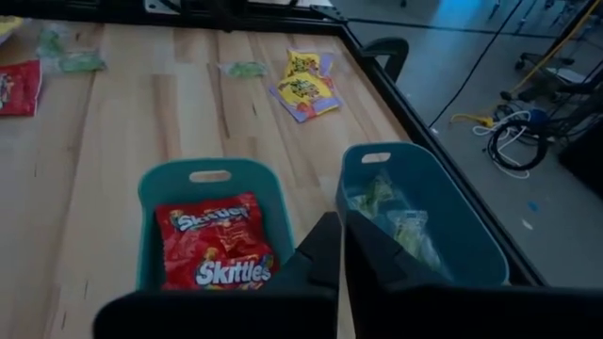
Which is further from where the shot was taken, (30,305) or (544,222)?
(544,222)

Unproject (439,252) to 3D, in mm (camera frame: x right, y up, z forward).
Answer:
(131, -80, 297)

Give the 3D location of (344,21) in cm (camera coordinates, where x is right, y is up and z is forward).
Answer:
(7.4, 28.2, 57.4)

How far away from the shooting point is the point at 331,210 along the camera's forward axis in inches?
12.32

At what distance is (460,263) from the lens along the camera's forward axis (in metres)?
0.277

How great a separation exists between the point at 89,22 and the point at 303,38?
329 mm

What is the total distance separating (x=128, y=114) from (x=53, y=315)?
0.213 meters

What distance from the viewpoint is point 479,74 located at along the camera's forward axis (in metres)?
2.571

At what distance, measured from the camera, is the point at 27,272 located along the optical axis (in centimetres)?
22.1

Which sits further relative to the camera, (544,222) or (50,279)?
(544,222)

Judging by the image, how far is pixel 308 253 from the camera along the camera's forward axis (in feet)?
0.238

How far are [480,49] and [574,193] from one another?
5.787 feet

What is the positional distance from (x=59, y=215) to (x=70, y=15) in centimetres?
33.9

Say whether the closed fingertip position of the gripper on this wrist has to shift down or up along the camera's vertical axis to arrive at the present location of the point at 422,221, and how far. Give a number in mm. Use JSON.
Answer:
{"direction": "down", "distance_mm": 28}

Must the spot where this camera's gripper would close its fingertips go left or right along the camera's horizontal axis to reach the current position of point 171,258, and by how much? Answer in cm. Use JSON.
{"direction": "left", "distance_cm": 10.3}

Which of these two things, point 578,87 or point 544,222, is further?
point 578,87

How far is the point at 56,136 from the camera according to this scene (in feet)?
0.993

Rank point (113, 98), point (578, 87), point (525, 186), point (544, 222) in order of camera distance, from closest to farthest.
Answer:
point (113, 98) < point (544, 222) < point (525, 186) < point (578, 87)

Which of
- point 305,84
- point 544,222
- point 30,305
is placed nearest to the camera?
point 30,305

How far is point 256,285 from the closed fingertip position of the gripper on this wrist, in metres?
0.123

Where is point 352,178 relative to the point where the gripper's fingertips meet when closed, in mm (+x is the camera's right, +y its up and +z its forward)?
(40, 11, 212)

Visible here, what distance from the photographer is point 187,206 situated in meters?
0.254

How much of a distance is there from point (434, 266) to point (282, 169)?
0.177m

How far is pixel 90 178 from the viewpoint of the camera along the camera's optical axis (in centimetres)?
28.0

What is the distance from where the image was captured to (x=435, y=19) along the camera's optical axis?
3.192 m

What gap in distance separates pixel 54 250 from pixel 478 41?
145.71 inches

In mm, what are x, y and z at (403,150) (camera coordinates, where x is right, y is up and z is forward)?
(102, 22, 316)
